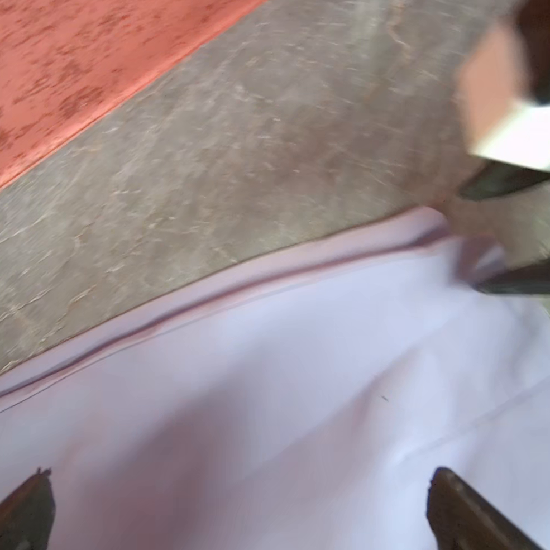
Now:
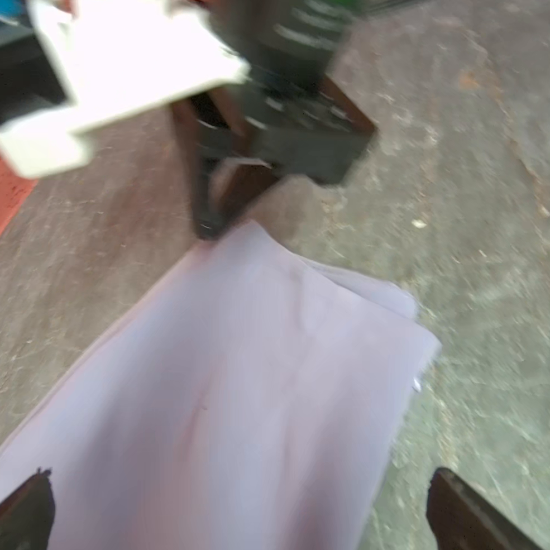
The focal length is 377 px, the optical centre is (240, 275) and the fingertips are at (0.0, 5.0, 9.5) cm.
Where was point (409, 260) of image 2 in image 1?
out of view
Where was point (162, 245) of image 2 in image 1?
[341, 193]
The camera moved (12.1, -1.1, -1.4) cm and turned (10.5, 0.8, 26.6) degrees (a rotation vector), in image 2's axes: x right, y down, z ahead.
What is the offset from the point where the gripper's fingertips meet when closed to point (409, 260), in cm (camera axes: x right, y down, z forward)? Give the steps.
Same point in image 1: out of view, so can't triangulate
Estimated depth ≈ 23.2 cm
Right of the camera = (x − centre x) × depth ÷ focal length = (409 − 240) × 23.2 ÷ 377 = 10.4 cm
Down from the camera = (y − centre y) × depth ÷ focal length = (260 − 275) × 23.2 ÷ 377 = -0.9 cm
Offset = (right, down, depth) − fingertips = (10.4, -0.9, 23.2) − (0.0, 5.0, 9.5) = (10.4, -5.9, 13.7) cm
Between the fingers? no
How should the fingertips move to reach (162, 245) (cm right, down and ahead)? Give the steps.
Same point in image 1: (341, 193)
Lens distortion: small
Corrected for the turn = (341, 193) rotated by (-10.5, -0.8, -26.6) degrees = (302, 227)
Disparity in x = 302 − 162 = 140 px
Pixels from centre = 302 − 240 = 62 px
Depth = (focal length × move right − pixels from centre × move ahead) ÷ disparity = (377 × 12.1 − 62 × (-1.4)) ÷ 140 = (4561.7 − (-86.8)) ÷ 140 = 4648.5 ÷ 140 = 33.2 cm
Right of the camera = (x − centre x) × depth ÷ focal length = (162 − 240) × 33.2 ÷ 377 = -6.9 cm
Down from the camera = (y − centre y) × depth ÷ focal length = (245 − 275) × 33.2 ÷ 377 = -2.6 cm
Offset = (right, down, depth) − fingertips = (-6.9, -2.6, 33.2) − (0.0, 5.0, 9.5) = (-6.9, -7.6, 23.7) cm
Between the fingers? no
